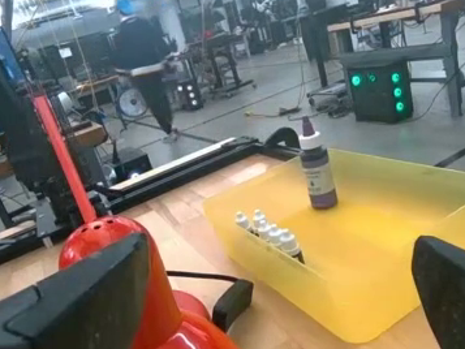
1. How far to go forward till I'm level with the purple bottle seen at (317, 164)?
40.2 cm
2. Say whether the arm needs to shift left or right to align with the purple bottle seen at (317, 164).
Right
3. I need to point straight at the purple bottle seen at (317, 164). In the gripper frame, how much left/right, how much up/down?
Right by 7.8 cm; down by 9.4 cm
